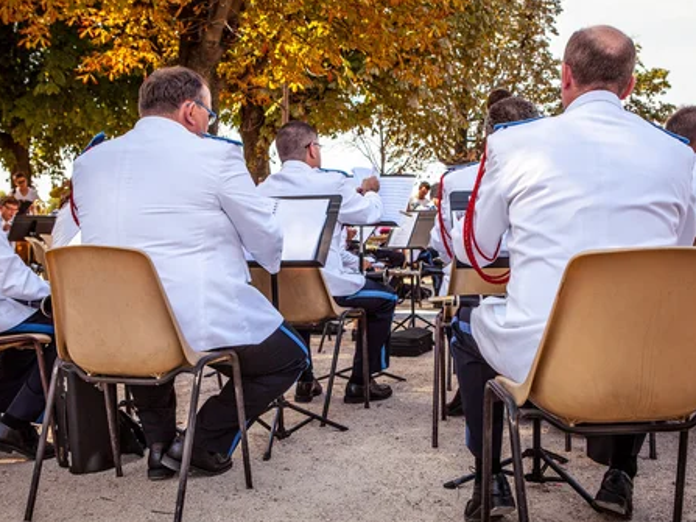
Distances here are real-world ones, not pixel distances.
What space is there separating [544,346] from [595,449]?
4.04 ft

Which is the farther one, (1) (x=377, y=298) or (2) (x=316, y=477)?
(1) (x=377, y=298)

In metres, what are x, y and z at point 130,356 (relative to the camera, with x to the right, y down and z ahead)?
(-0.84, 0.37, 3.44)

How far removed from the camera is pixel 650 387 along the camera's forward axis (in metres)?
2.55

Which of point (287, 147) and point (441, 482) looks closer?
point (441, 482)

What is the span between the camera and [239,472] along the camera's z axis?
4.26 metres

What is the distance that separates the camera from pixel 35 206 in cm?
1540

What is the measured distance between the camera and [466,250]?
126 inches

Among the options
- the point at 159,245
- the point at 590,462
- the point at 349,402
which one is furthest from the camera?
the point at 349,402

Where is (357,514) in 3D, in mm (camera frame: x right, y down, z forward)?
(38, 1027, 3617)

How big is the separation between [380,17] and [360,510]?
8.52 meters

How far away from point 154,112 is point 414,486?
6.65ft

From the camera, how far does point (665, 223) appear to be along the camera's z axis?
110 inches

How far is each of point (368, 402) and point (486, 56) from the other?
552 inches

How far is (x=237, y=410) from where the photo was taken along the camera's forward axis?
12.9 feet

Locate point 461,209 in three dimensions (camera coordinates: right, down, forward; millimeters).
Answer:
(598, -271, 4706)

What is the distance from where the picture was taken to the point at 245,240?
12.7ft

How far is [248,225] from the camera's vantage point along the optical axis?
382cm

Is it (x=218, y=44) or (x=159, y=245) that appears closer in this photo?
(x=159, y=245)

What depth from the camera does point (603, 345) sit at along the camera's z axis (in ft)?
8.24

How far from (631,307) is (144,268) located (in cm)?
176

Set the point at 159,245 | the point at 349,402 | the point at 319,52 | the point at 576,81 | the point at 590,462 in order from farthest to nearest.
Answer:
the point at 319,52, the point at 349,402, the point at 590,462, the point at 159,245, the point at 576,81

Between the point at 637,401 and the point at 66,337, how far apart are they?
2.19m
